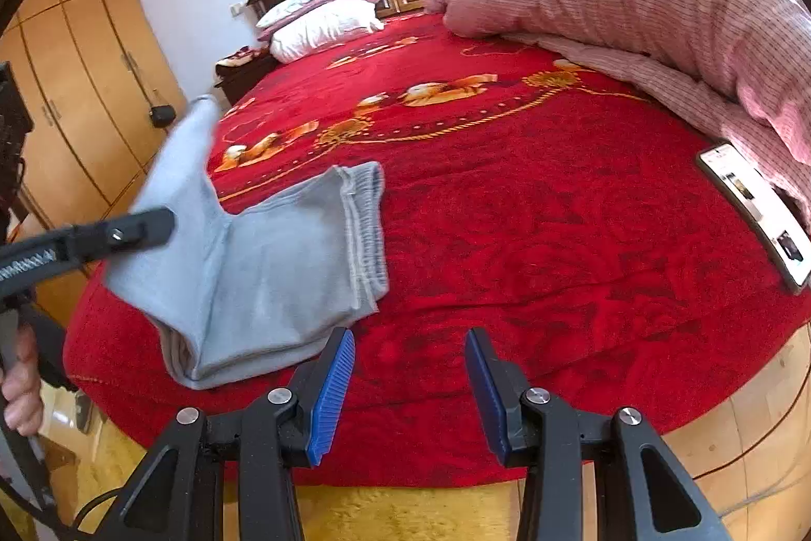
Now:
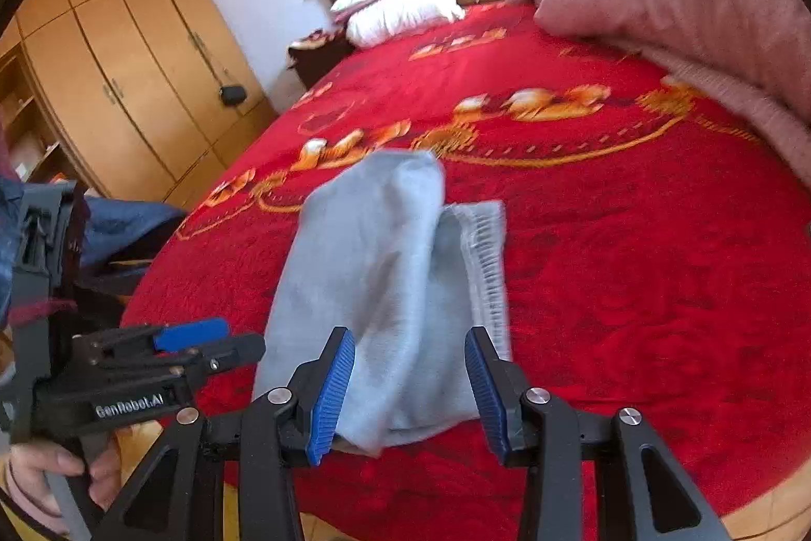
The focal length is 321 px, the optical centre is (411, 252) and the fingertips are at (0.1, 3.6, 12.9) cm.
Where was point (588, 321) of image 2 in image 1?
[456, 244]
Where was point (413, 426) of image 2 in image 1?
[305, 341]
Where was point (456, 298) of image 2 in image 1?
[334, 233]
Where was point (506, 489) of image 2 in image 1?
[395, 394]
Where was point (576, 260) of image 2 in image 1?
[446, 200]
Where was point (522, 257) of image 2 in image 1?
[398, 204]
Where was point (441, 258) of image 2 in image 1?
[325, 207]
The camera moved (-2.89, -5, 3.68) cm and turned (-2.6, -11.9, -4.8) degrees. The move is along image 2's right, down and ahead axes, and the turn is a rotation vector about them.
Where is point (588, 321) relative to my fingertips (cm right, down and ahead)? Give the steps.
Same point in image 1: (456, 244)
Lens distortion: too large to triangulate
Estimated depth ≈ 16.1 cm
Right of the camera ≈ 10.2 cm
Down from the camera ≈ 4.0 cm
Offset = (right, down, depth) − fingertips = (10.2, 4.0, 16.1) − (0.1, 3.6, 12.9) = (10.1, 0.4, 3.2) cm
Between the fingers? no
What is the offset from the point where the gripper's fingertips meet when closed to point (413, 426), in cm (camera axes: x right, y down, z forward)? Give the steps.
Same point in image 1: (305, 341)
Lens distortion: too large to triangulate
Estimated depth ≈ 15.0 cm
Right of the camera ≈ 0.1 cm
Down from the camera ≈ 9.1 cm
Offset = (right, down, depth) − fingertips = (0.1, 9.1, 15.0) − (0.1, 3.6, 12.9) = (0.0, 5.5, 2.1) cm
Between the fingers? no
